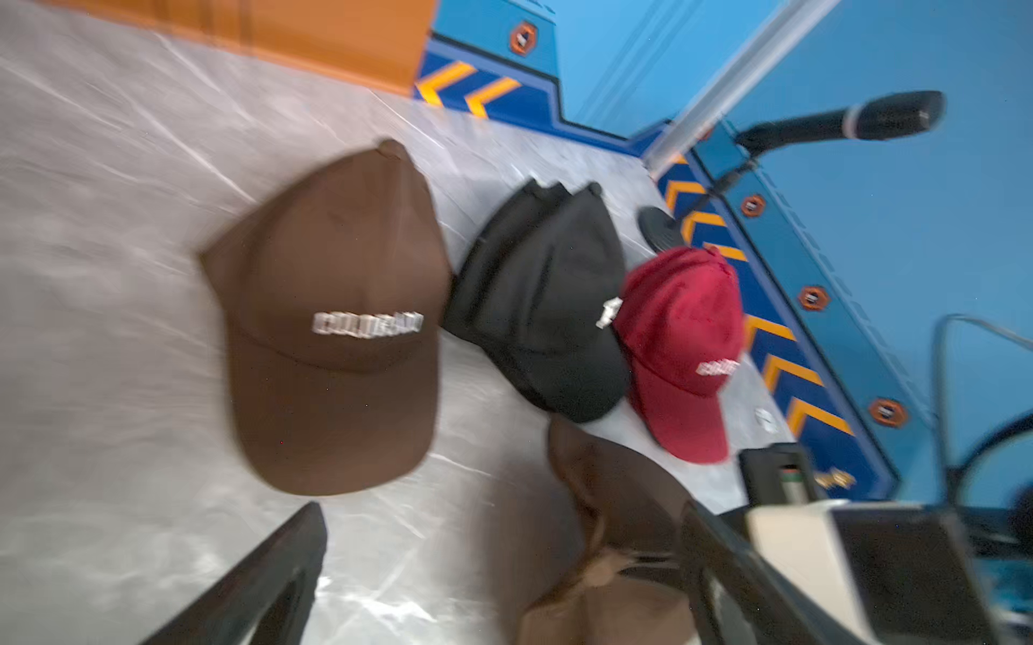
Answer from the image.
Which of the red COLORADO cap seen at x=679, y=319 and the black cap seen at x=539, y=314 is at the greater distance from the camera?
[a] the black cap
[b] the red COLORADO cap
[b] the red COLORADO cap
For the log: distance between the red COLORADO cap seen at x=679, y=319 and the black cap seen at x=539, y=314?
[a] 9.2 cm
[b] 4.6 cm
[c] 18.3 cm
[c] 18.3 cm
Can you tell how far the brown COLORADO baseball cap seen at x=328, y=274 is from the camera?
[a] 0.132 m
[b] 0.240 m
[b] 0.240 m
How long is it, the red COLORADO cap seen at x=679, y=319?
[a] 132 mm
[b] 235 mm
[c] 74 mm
[b] 235 mm
